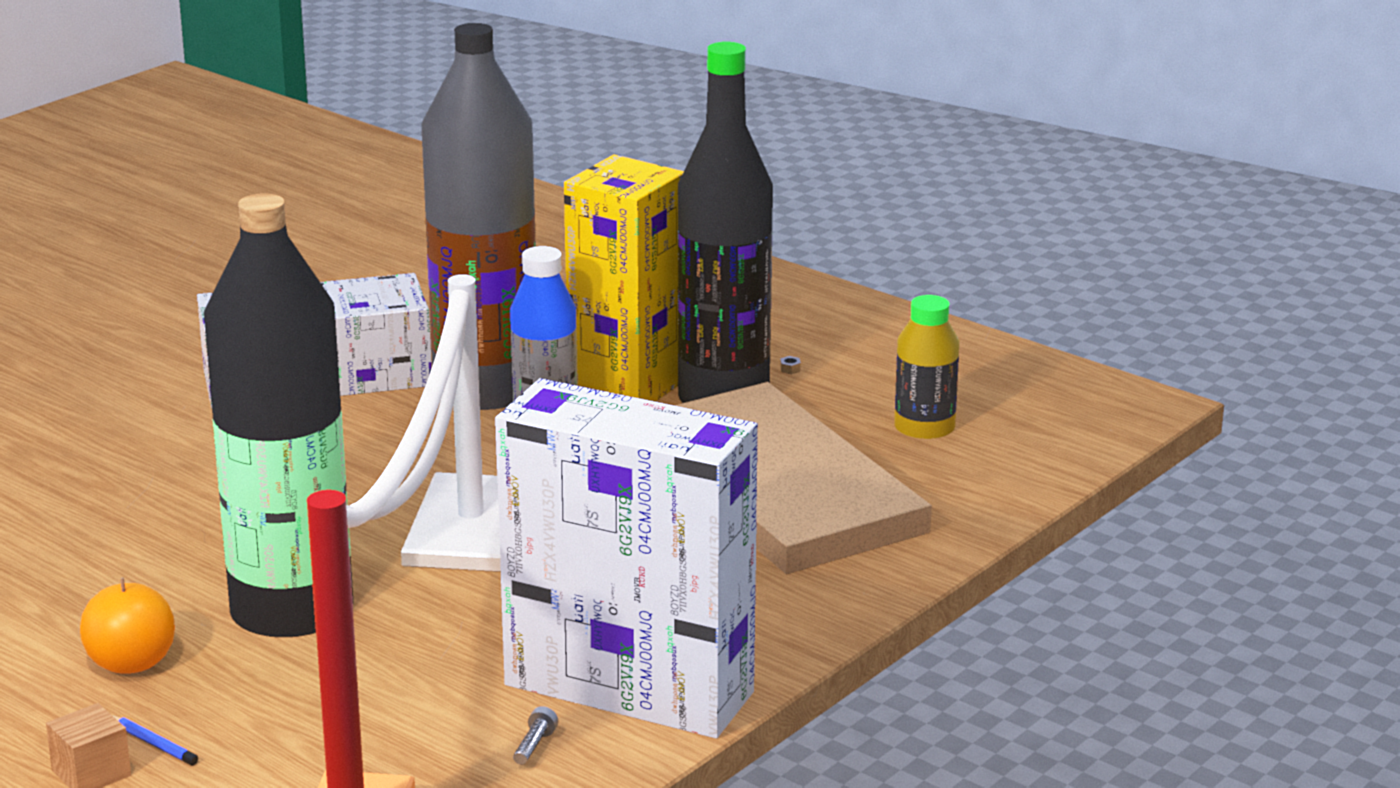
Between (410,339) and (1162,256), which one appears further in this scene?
(1162,256)

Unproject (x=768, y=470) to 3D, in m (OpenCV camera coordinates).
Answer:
(0.052, 0.058, 2.060)

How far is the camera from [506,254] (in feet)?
7.051

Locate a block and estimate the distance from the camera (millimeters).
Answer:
(88,748), 1708 millimeters

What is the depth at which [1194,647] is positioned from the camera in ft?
11.097

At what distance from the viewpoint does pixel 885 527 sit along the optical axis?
6.556 feet

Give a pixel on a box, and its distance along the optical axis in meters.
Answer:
[628, 554], 1.744 meters

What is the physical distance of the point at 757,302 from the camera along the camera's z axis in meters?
2.163

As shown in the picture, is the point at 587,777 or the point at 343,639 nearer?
the point at 343,639

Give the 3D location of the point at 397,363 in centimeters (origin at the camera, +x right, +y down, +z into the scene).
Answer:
(-25.0, -2.5, 222.5)

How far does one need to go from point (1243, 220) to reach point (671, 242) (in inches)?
103.25

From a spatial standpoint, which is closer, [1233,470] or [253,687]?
[253,687]

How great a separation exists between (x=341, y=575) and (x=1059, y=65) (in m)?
3.572

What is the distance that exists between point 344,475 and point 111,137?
0.993 meters

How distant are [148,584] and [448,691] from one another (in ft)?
0.882

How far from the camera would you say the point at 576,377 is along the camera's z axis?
2.148 m

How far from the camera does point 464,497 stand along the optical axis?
6.574ft

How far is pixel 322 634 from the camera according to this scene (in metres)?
1.592

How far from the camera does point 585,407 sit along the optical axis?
1754 millimetres
